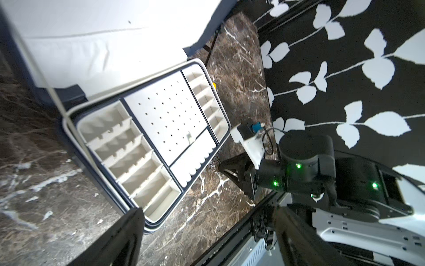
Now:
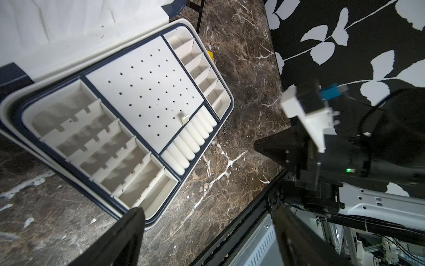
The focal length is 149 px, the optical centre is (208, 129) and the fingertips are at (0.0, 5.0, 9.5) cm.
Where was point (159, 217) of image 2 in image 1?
[162, 222]
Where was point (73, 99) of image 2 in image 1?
[112, 114]
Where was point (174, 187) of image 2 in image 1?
[177, 197]
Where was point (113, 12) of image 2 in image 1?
[151, 53]
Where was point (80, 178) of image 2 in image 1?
[109, 179]
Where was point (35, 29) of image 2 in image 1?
[99, 63]
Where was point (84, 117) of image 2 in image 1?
[117, 130]
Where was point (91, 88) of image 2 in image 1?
[126, 107]
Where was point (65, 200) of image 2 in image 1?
[80, 198]
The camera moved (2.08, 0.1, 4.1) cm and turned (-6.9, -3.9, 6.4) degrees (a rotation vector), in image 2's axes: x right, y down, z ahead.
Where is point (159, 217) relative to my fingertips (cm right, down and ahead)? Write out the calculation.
Same point in image 1: (162, 222)
Lens distortion: small
Corrected for the turn = (162, 222) rotated by (6.9, 3.9, -6.4) degrees = (184, 201)
Disparity in x = 184 - 159 = 25 px
Pixels from centre = 184 - 208 = -24 px
Depth = (focal length * move right - pixels from centre * move ahead) / disparity = (149 * 2.08 - (-24) * 4.1) / 25 = (309.92 - (-98.4)) / 25 = 408.32 / 25 = 16.3 cm
Right of the camera: about -5.4 cm
Down from the camera: about 9.1 cm
Offset = (right, down, depth) - fingertips = (-5.4, 9.1, 16.3) - (0.0, 5.0, 9.5) = (-5.4, 4.1, 6.8) cm
Between the fingers? no
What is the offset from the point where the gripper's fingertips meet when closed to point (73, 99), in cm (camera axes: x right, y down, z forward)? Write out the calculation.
Same point in image 1: (112, 114)
Lens distortion: small
Corrected for the turn = (112, 114) rotated by (6.9, 3.9, -6.4) degrees = (122, 107)
Disparity in x = 122 - 73 = 49 px
Pixels from centre = 122 - 208 = -86 px
Depth = (focal length * move right - pixels from centre * move ahead) / disparity = (149 * 2.08 - (-86) * 4.1) / 49 = (309.92 - (-352.6)) / 49 = 662.52 / 49 = 13.5 cm
Right of the camera: about -12.3 cm
Down from the camera: about -2.5 cm
Offset = (right, down, depth) - fingertips = (-12.3, -2.5, 13.5) - (0.0, 5.0, 9.5) = (-12.3, -7.5, 4.0) cm
Between the fingers? no
